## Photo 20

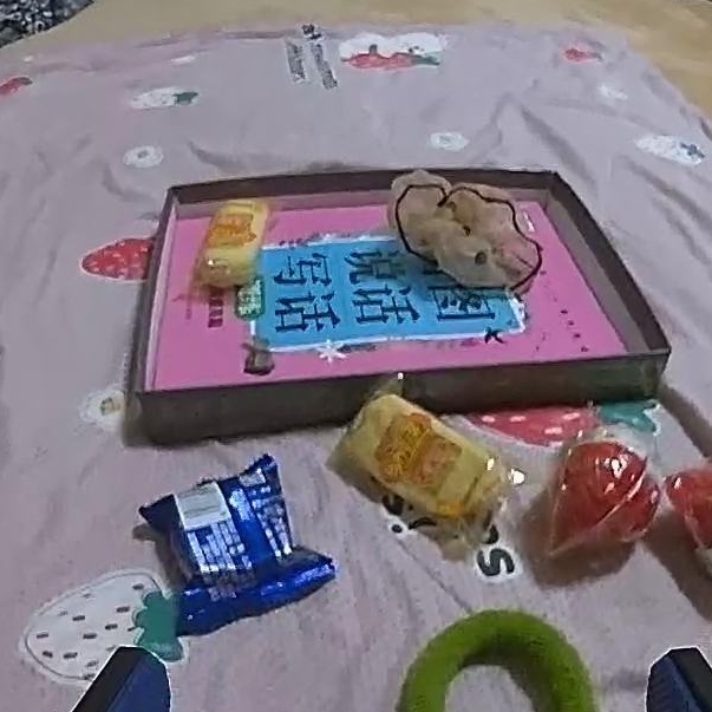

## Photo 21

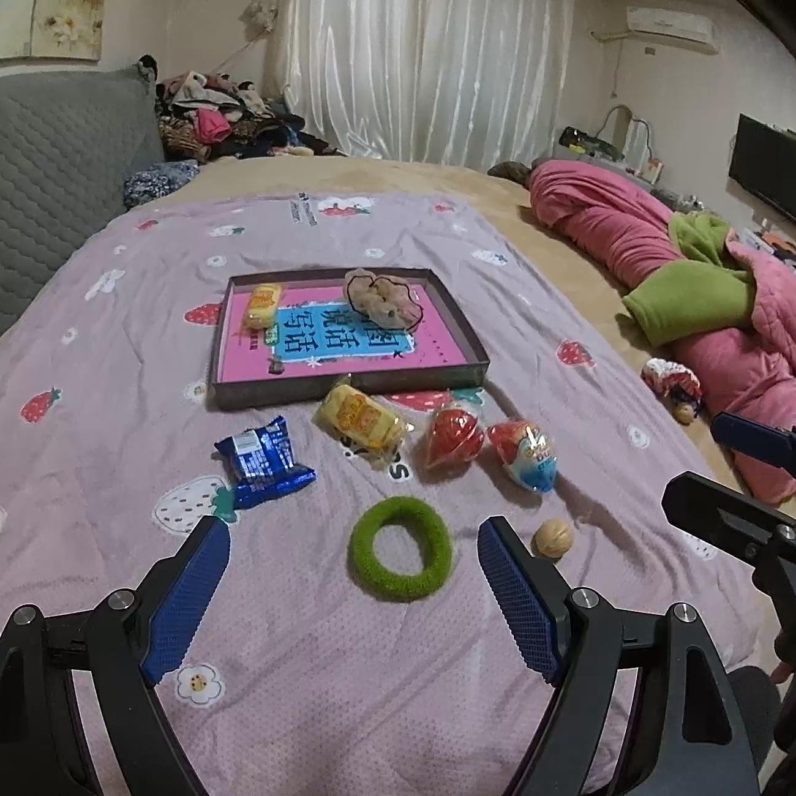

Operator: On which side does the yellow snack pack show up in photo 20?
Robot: left
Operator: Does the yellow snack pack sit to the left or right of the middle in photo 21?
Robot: left
